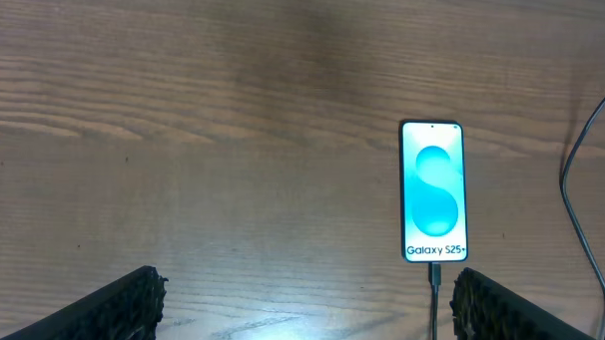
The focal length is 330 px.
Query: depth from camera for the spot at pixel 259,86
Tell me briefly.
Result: The spot at pixel 259,86 appears at a camera distance of 359 millimeters.
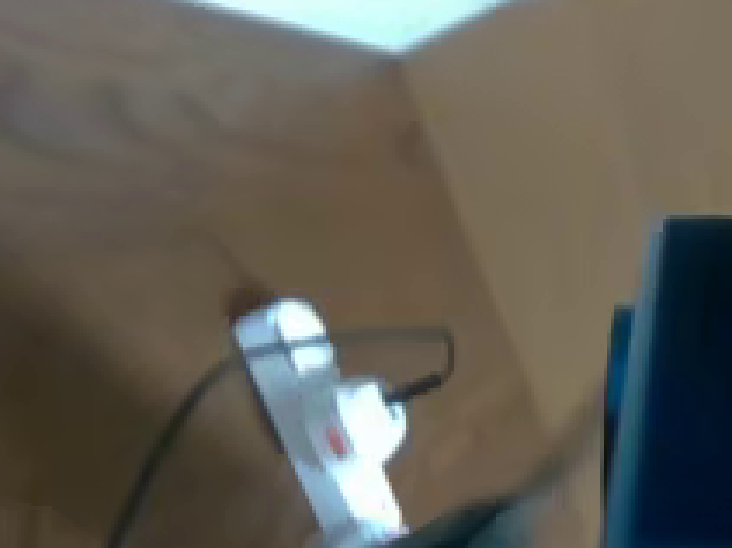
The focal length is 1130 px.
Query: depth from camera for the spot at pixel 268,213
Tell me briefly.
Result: The spot at pixel 268,213 appears at a camera distance of 795 millimeters.
